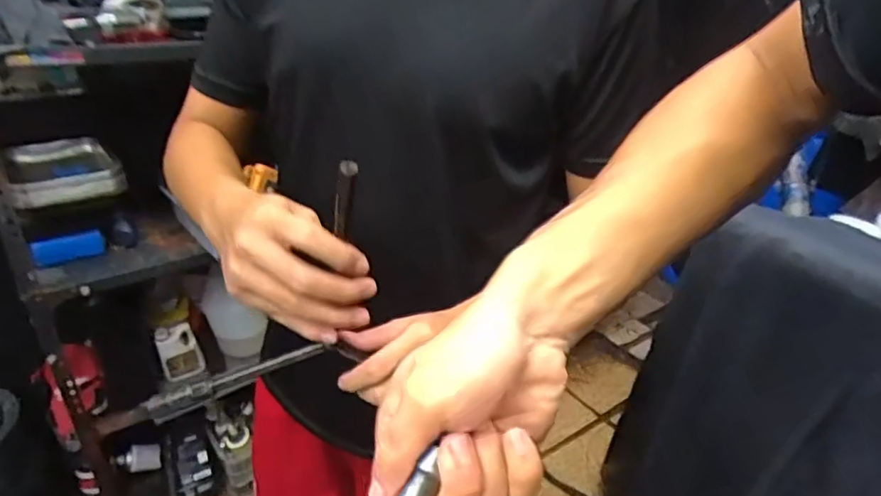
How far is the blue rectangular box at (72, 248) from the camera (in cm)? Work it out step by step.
Edge pixels: (32, 257), (105, 240)
True size ≈ 14.3 cm
Apparent size = √((105 - 32)² + (257 - 240)²) = 75 px
Focal length ≈ 570 px
Distance from the camera = focal length · true size / apparent size = 570 · 14.3 / 75 = 108.7 cm
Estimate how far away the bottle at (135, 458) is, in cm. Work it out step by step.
Edge pixels: (115, 460), (161, 457)
True size ≈ 11.7 cm
Apparent size = √((161 - 115)² + (460 - 457)²) = 46 px
Distance from the camera = focal length · true size / apparent size = 570 · 11.7 / 46 = 145.0 cm
